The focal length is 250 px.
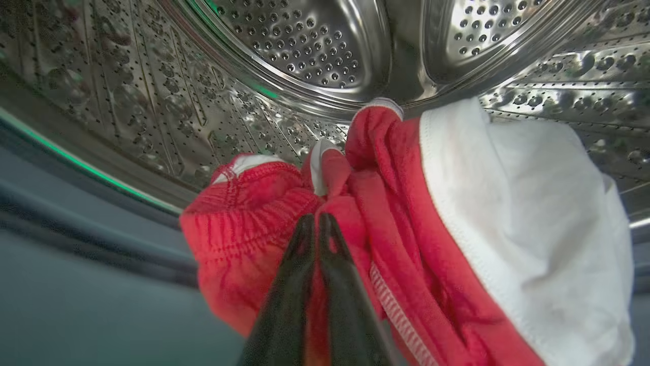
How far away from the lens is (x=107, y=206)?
101 mm

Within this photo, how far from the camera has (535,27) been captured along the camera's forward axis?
248 millimetres

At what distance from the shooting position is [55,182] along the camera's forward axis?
88 millimetres

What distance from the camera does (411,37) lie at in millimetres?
293

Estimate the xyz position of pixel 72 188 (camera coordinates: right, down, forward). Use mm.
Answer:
(-99, 5, 93)

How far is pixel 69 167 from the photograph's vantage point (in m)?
0.10

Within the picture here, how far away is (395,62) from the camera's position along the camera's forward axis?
32.0cm

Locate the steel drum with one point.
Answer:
[304, 46]

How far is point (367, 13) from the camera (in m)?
0.29

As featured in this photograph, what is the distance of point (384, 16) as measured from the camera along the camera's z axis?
0.933 ft
